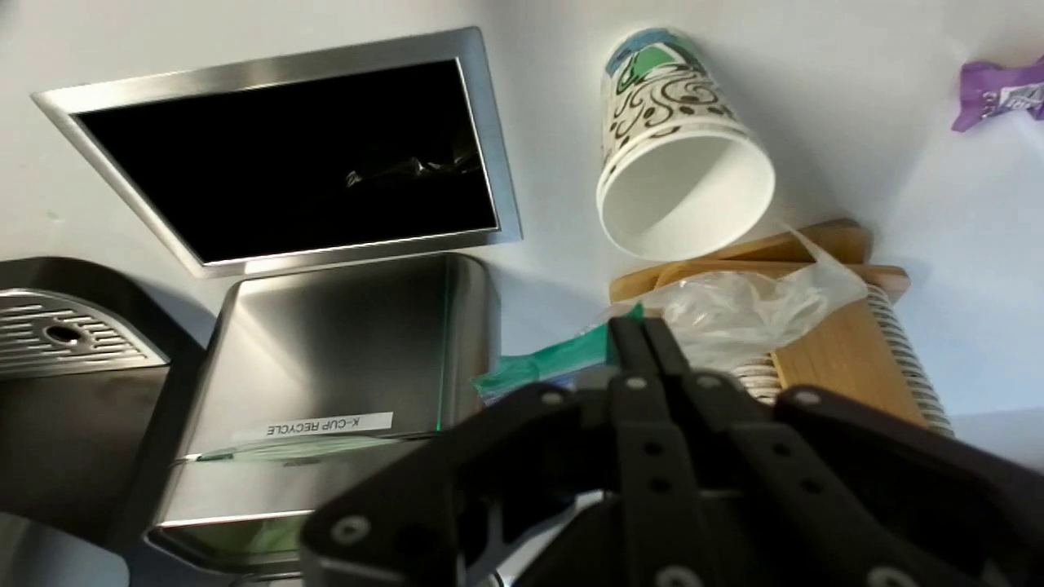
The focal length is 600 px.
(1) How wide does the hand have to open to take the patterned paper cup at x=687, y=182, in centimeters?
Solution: 7.5 centimeters wide.
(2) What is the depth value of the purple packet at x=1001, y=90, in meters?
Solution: About 0.380 meters from the camera.
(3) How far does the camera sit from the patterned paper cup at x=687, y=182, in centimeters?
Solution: It's about 35.3 centimeters away.
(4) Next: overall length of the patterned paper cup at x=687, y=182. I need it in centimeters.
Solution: About 12.4 centimeters.
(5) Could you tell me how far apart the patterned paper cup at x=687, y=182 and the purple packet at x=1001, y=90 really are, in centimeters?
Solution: ~21.9 centimeters
